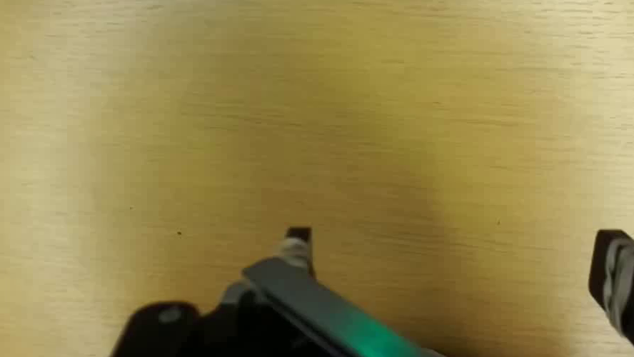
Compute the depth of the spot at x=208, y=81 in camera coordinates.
Close to 31.1 cm.
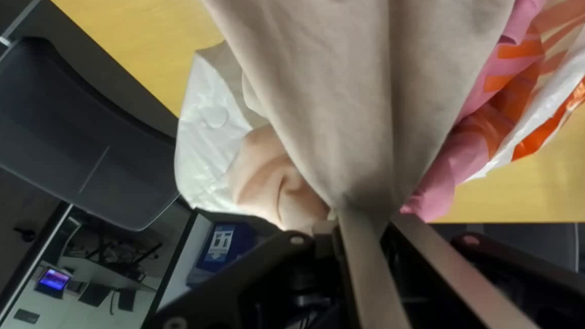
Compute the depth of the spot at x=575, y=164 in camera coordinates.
Close to 64.2 cm.
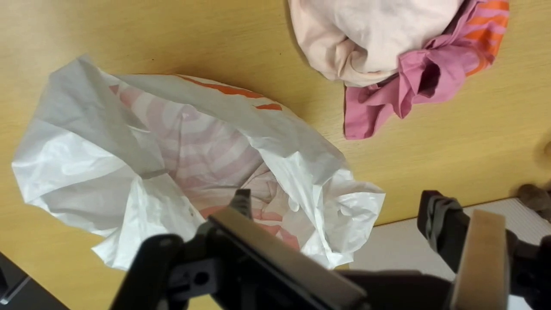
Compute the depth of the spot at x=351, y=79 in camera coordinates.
Close to 44.2 cm.
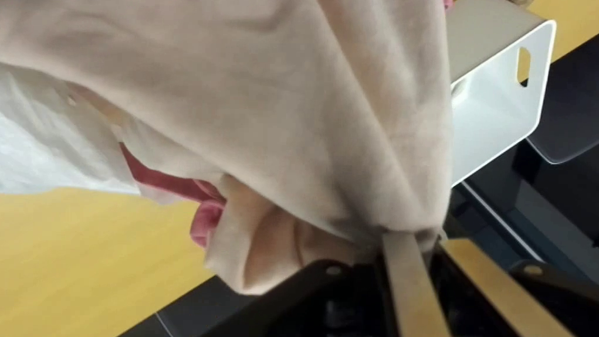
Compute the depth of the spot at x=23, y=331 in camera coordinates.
Close to 79.9 cm.
